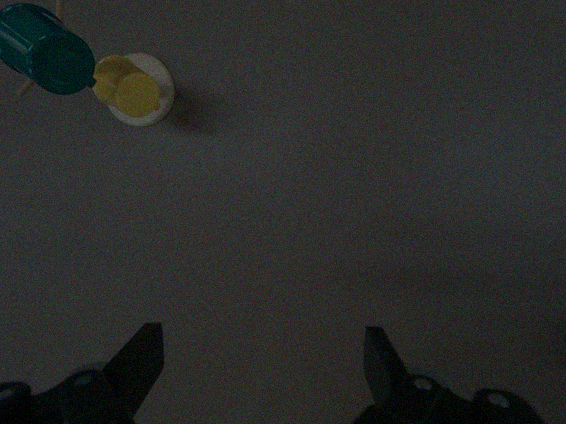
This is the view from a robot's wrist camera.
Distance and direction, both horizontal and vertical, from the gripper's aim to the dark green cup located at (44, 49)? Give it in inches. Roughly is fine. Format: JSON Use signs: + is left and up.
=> {"left_in": 11, "up_in": 9}
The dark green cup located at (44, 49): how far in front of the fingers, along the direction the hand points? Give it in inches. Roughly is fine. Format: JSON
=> {"result_in": 10}
